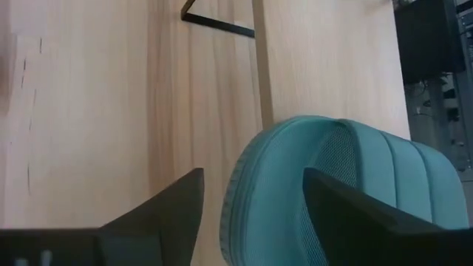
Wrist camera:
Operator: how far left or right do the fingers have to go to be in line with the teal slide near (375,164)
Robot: right by 6.0 cm
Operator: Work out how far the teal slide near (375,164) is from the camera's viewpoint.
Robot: about 11.9 cm
